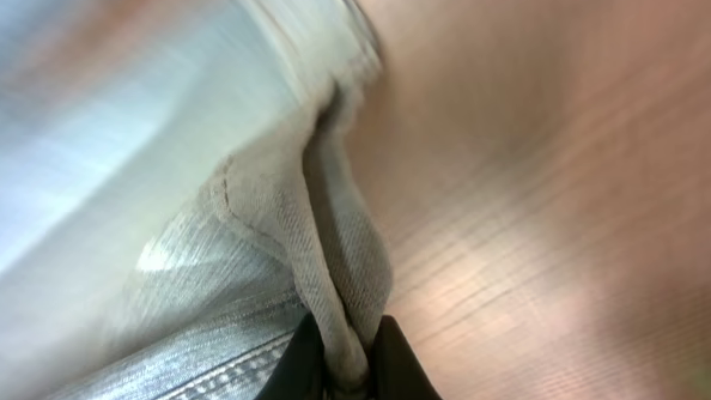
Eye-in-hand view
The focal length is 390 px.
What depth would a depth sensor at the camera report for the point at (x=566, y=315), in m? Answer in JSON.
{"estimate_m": 0.188}
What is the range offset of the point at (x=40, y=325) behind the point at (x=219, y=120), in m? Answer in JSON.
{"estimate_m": 0.052}
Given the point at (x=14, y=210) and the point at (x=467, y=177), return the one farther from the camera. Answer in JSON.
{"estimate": "point at (x=14, y=210)"}
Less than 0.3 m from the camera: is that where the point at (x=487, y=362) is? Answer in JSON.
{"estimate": true}
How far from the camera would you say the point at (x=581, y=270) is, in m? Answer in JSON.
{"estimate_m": 0.179}
